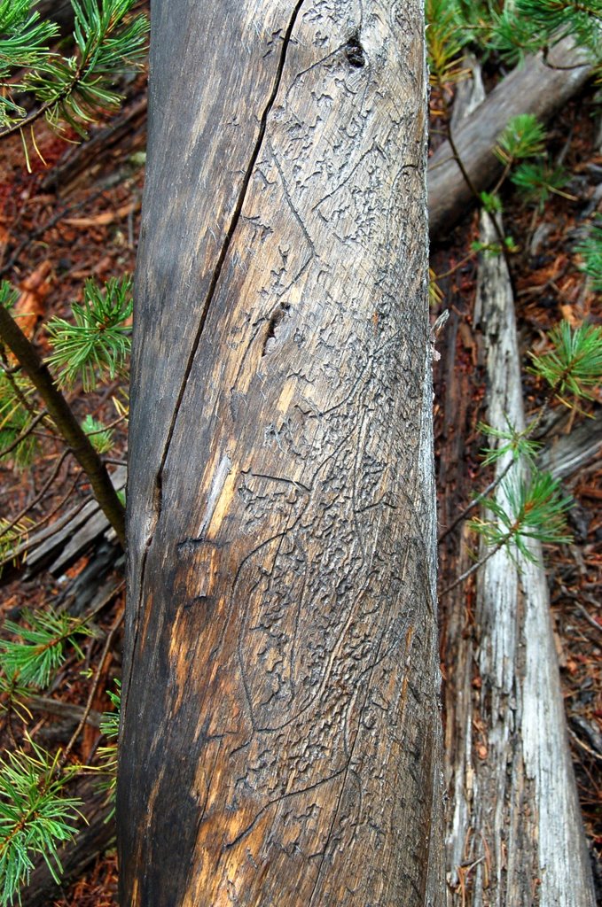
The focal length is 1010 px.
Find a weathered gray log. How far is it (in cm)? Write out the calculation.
Location: (488, 127)
Endpoints: (428, 227), (572, 47)
Span in the image = √((572 − 428)² + (227 − 47)²) = 231 px
True span ≈ 45.0 cm
Depth = focal length × true span / span in the image = 1010 × 45.0 / 231 = 196.8 cm
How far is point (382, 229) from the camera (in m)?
1.185
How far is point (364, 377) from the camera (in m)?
1.140
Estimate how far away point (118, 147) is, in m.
2.339
